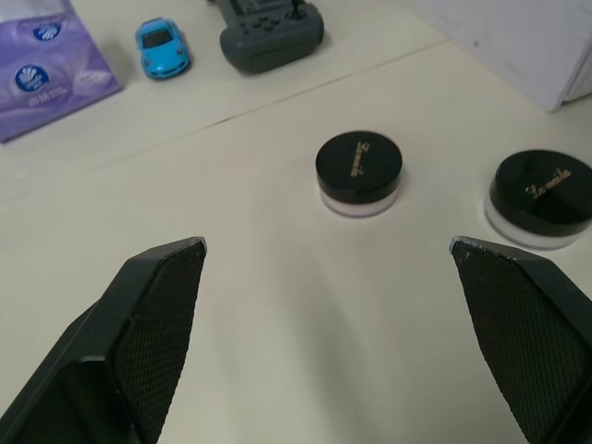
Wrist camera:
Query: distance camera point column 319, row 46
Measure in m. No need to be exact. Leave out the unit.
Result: 0.35
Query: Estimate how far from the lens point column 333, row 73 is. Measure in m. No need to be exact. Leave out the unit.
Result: 0.32
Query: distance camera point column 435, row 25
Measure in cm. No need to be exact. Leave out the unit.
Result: 34
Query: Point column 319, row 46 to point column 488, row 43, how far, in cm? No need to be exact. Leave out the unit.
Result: 15
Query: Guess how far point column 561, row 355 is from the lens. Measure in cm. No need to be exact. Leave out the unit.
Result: 6
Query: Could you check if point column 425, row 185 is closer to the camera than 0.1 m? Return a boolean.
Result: false
